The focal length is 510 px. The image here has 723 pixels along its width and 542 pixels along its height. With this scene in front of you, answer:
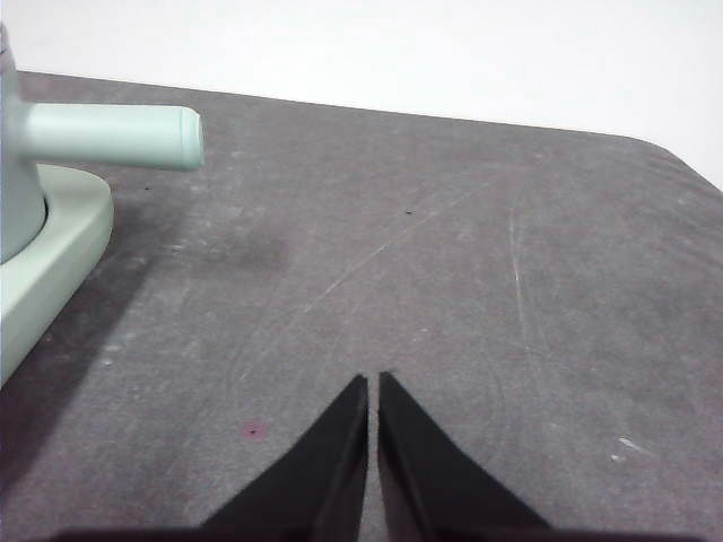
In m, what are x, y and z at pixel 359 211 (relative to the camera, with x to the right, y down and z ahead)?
(-0.010, -0.051, 0.452)

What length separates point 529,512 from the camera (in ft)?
0.228

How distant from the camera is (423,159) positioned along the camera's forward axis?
573 mm

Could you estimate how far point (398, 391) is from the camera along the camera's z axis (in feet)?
0.361

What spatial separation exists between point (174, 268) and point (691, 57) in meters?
0.694

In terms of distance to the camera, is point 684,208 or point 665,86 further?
point 665,86

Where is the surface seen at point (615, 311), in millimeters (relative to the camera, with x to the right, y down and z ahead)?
(178, 30, 373)

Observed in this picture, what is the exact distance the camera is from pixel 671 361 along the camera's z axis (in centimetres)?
33.4

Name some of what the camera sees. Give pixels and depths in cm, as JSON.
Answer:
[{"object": "table", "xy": [451, 259], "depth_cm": 40.5}]

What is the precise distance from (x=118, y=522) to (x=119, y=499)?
1.0 cm

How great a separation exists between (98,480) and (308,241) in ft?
0.738

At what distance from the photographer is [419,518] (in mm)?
72

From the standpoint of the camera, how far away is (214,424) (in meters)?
0.251

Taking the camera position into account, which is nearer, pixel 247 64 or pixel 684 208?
pixel 684 208

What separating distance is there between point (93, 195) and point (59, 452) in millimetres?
150

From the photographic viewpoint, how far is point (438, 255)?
407 millimetres

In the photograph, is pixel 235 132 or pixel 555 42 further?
pixel 555 42

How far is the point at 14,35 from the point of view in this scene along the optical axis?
2.141 ft
